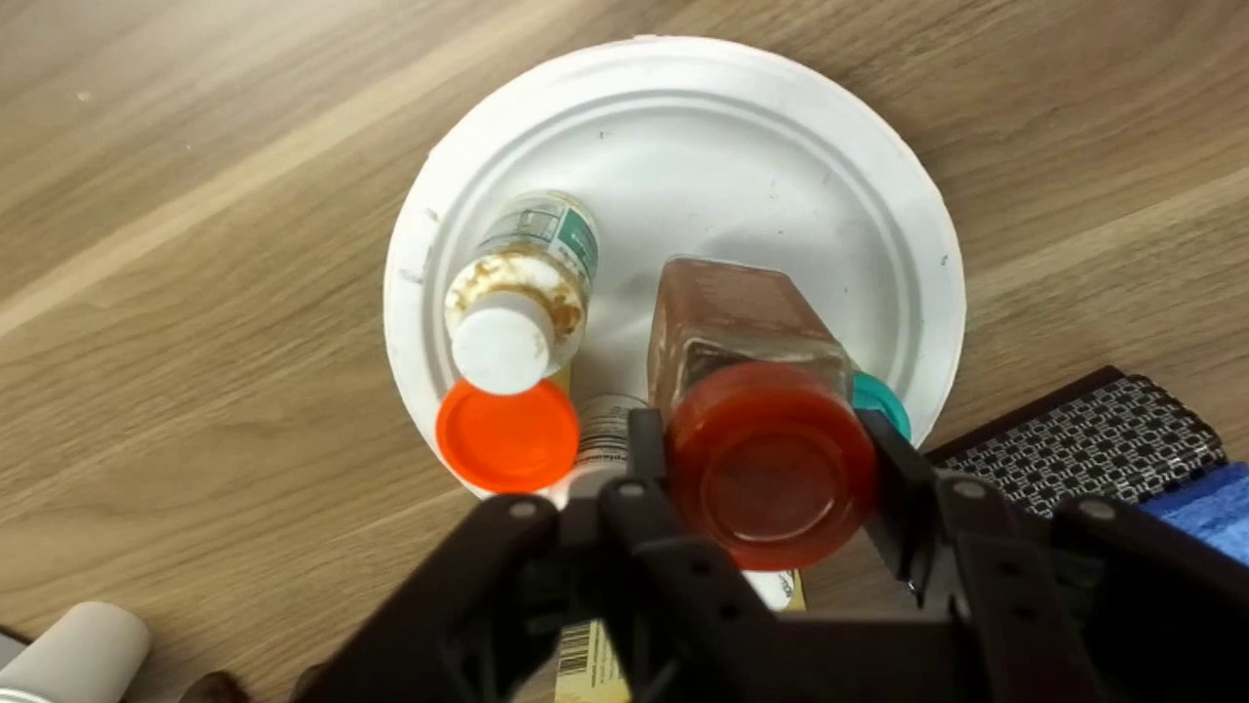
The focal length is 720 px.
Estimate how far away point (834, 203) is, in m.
0.260
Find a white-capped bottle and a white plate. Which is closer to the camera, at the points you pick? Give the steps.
White-capped bottle: at (518, 294), depth ≈ 19.4 cm
White plate: at (726, 159), depth ≈ 25.9 cm
Compare the depths: 19.4 < 25.9
Closer to the camera: white-capped bottle
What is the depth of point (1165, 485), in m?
0.244
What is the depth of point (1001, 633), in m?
0.084
